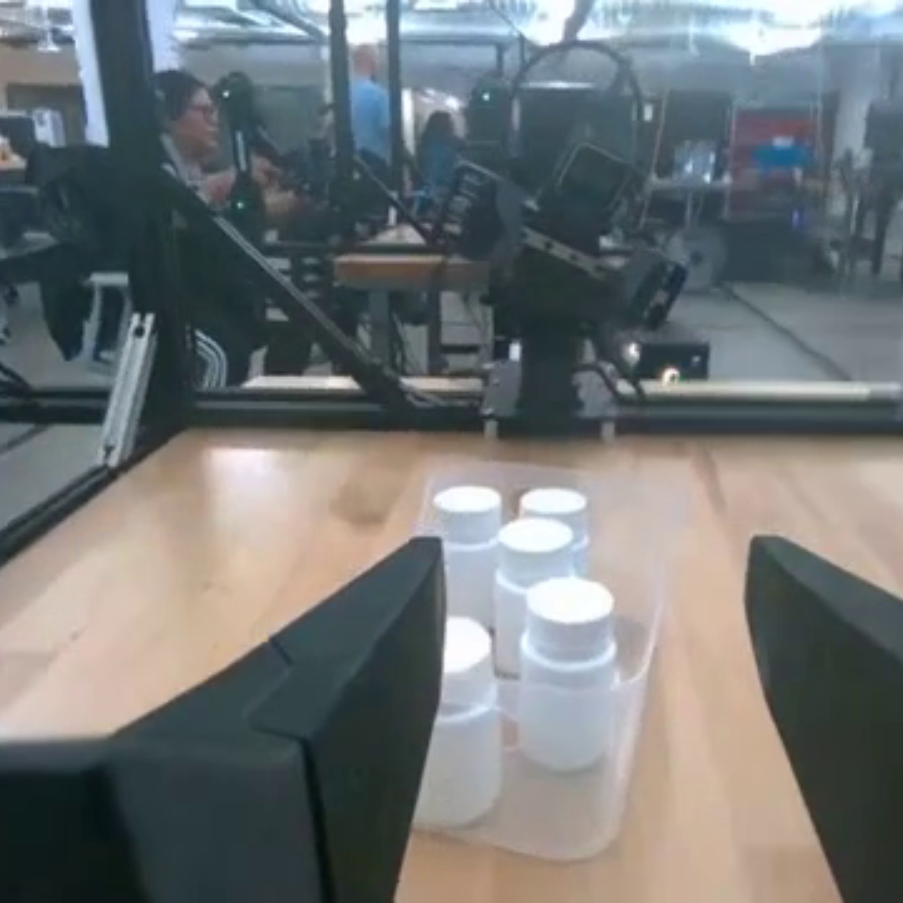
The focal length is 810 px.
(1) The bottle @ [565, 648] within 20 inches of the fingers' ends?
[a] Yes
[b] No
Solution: [a] Yes
